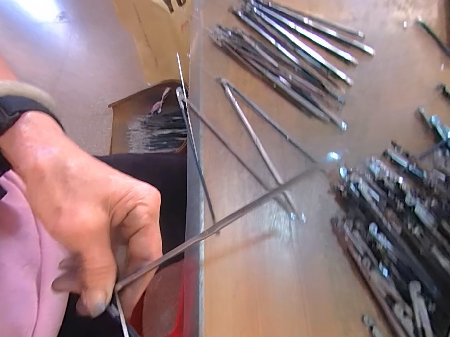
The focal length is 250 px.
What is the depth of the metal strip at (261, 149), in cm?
25.7
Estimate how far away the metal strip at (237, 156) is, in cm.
25.4
